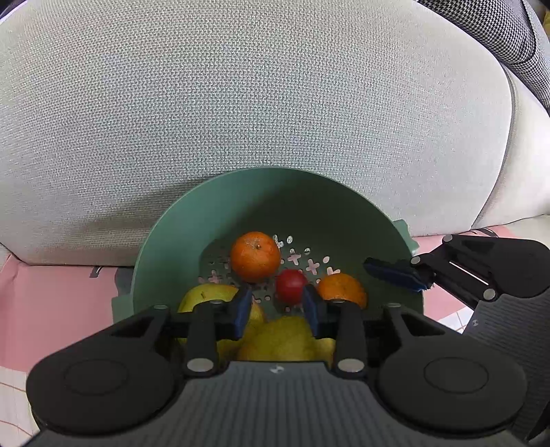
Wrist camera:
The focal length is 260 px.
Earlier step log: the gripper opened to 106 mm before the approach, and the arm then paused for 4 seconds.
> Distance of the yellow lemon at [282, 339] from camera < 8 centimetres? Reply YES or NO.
NO
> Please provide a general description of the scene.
A green bowl with small holes in its base holds round orange, red and yellow items that resemble fruit. It rests on a patterned pink and white cloth in front of light grey upholstery. A black gripper extends over the bowl from the near side.
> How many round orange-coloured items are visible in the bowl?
Two
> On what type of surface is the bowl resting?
A patterned pink and white cloth
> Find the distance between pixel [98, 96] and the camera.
13.9 centimetres
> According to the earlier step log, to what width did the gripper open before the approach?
106 mm
